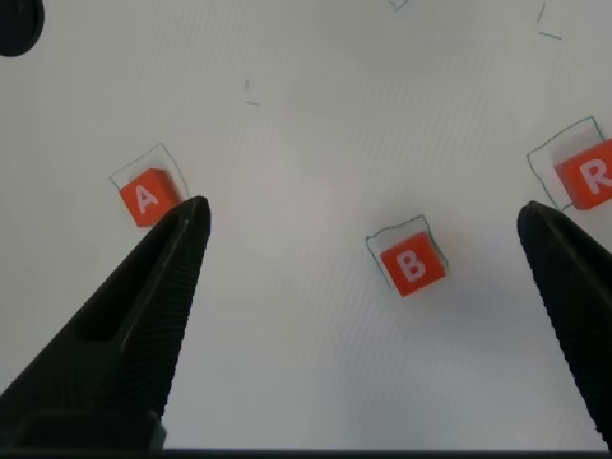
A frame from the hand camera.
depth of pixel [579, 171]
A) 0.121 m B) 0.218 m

B)

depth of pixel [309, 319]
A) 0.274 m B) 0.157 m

A)

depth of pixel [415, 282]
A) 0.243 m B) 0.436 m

A)

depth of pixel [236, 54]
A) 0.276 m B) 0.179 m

A)

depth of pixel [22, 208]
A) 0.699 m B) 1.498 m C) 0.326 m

C)

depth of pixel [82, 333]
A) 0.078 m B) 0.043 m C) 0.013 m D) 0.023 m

A)

